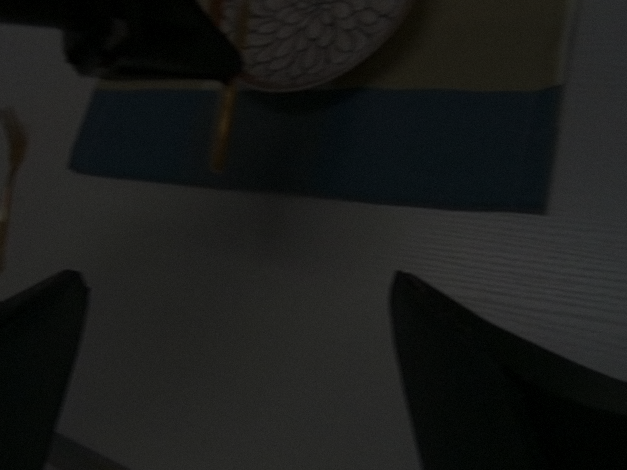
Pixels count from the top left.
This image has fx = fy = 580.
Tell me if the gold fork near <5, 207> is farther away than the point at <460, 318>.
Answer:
yep
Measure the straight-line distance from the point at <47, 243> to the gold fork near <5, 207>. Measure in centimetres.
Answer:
~9.4 centimeters
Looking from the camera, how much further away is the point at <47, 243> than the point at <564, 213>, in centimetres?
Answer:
~18.7 centimeters
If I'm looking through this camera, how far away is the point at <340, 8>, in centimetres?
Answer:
~51.6 centimeters
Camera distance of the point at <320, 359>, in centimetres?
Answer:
~43.9 centimeters
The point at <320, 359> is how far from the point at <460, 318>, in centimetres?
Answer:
~33.6 centimeters
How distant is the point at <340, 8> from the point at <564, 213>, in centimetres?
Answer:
~26.5 centimeters
